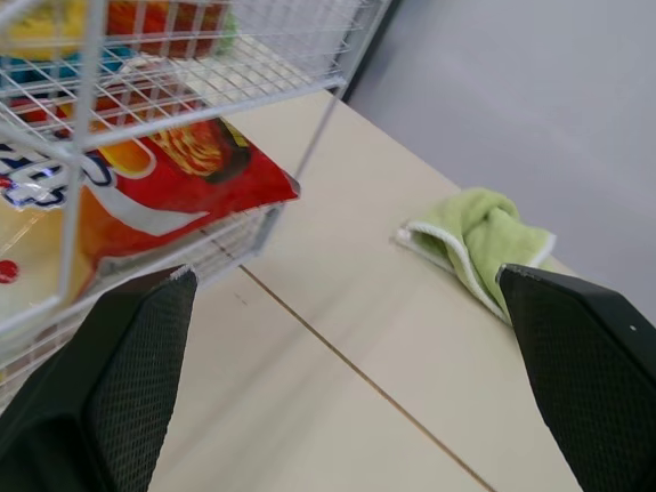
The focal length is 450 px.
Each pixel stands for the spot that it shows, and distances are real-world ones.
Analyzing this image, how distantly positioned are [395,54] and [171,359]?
0.794 metres

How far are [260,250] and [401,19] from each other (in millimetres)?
595

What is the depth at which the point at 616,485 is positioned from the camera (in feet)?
0.221

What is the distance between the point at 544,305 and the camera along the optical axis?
85mm

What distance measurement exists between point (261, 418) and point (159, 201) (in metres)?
0.139

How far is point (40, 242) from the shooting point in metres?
0.192

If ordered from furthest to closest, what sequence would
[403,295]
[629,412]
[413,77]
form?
1. [413,77]
2. [403,295]
3. [629,412]

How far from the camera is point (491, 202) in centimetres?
47.8

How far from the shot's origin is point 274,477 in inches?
9.62

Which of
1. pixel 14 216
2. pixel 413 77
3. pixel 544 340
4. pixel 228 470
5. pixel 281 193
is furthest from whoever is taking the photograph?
pixel 413 77

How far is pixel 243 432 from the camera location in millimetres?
254

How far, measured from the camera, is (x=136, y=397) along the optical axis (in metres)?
0.068

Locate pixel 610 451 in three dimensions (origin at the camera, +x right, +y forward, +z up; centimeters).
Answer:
(4.3, 6.8, -3.1)

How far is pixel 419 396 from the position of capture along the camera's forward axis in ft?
1.092

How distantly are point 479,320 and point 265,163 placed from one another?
10.48 inches

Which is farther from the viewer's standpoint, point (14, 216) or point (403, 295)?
point (403, 295)

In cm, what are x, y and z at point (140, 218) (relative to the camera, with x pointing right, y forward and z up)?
(-9.7, 23.0, 1.4)

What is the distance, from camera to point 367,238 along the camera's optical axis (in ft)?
1.443

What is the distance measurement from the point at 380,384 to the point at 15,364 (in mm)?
224

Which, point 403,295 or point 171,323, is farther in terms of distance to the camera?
point 403,295

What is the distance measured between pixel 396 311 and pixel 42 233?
274mm

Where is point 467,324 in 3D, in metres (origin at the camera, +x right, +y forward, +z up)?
(0.128, 0.414, -0.072)

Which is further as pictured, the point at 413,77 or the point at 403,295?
the point at 413,77
